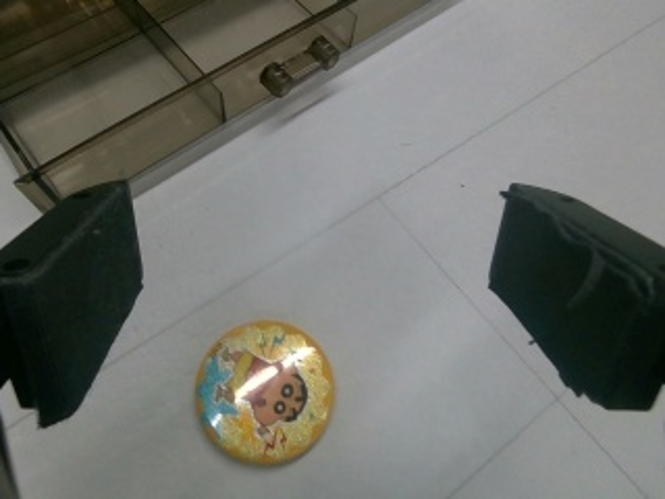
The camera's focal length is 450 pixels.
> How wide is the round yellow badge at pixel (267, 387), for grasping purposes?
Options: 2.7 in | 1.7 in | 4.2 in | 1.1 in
1.7 in
